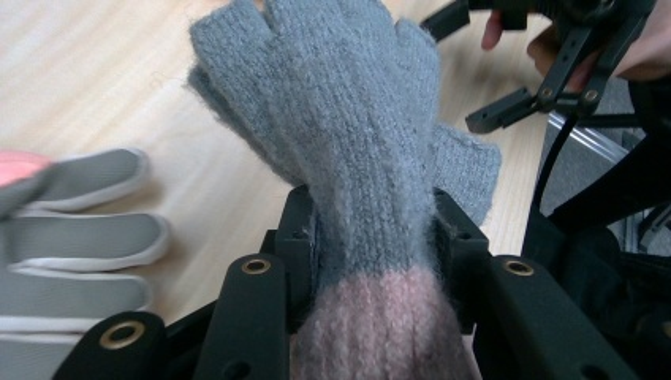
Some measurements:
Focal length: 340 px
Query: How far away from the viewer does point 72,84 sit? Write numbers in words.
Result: Twenty-one centimetres.
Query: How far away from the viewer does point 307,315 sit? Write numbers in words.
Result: Eight centimetres.
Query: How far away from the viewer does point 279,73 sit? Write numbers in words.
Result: Nine centimetres.
